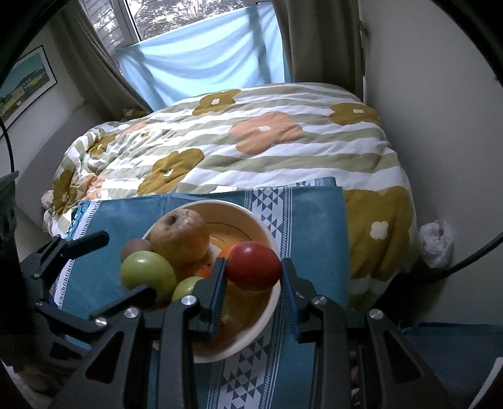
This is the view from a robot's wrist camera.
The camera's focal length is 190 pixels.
<question>Tell me the distance from the viewpoint to the red tomato located at (254, 267).</question>
<answer>0.108 m</answer>
<question>Estimate the real-world distance between the tan apple located at (179, 236) and the teal cloth located at (271, 372).</question>
<answer>0.177 m</answer>
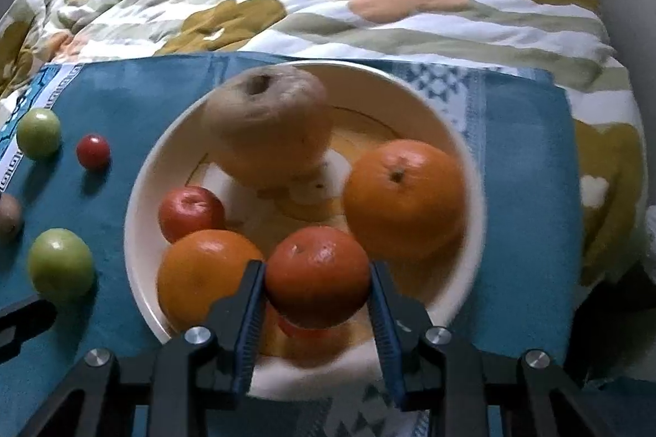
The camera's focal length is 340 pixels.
<question>Tell me the distance from the viewpoint to the orange fruit located at (403, 197).</question>
<answer>0.140 m</answer>
